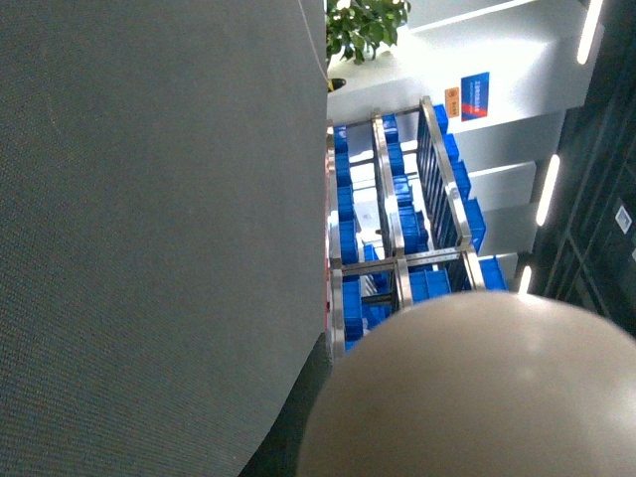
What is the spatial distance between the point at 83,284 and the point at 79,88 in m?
0.126

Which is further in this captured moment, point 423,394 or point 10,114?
point 10,114

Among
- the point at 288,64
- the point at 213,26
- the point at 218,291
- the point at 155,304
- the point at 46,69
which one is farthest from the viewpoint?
the point at 288,64

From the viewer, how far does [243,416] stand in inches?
15.35

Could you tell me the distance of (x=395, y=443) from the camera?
0.237 feet

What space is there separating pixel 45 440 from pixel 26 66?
19.6cm

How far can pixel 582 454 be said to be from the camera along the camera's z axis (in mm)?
64

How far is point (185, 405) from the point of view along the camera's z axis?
301 mm

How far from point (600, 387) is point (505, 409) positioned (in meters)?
0.017

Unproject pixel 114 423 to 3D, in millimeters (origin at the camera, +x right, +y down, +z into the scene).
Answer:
(-125, 104, 233)

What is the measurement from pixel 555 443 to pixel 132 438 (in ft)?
0.833

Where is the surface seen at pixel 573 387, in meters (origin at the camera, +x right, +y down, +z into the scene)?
(0.043, 0.025, 0.070)

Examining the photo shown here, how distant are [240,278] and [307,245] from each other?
32.4 centimetres

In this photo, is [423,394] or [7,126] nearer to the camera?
[423,394]

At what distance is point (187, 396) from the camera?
1.005 ft

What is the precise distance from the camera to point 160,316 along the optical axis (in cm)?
29.0

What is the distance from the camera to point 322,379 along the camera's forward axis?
11.0 centimetres

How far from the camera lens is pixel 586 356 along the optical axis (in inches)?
2.92

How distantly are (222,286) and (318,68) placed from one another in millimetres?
1006

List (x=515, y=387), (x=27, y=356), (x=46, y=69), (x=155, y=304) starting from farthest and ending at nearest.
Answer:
(x=155, y=304) > (x=46, y=69) > (x=27, y=356) > (x=515, y=387)

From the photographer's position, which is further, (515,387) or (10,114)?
(10,114)

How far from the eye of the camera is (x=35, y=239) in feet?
0.667

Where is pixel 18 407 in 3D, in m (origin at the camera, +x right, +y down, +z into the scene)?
(-0.142, 0.074, 0.181)
